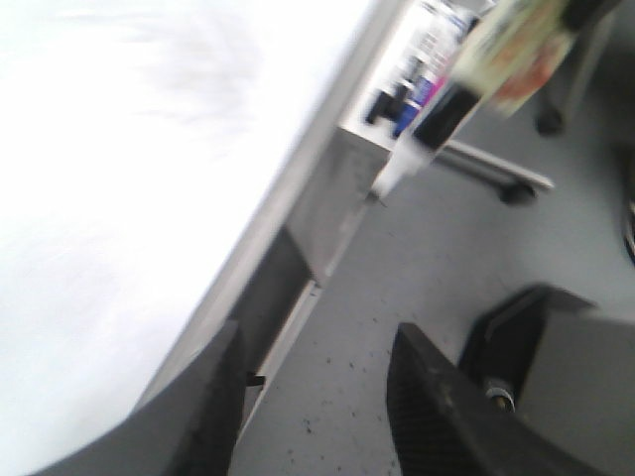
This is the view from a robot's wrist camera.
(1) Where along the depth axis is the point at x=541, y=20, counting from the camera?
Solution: 6in.
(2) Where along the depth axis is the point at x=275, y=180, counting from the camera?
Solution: 11in.
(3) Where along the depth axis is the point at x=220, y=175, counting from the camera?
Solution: 11in.
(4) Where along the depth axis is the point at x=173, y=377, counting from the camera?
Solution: 11in.
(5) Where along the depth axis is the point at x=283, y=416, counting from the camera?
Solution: 40in.
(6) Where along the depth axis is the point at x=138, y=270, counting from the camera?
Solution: 10in.
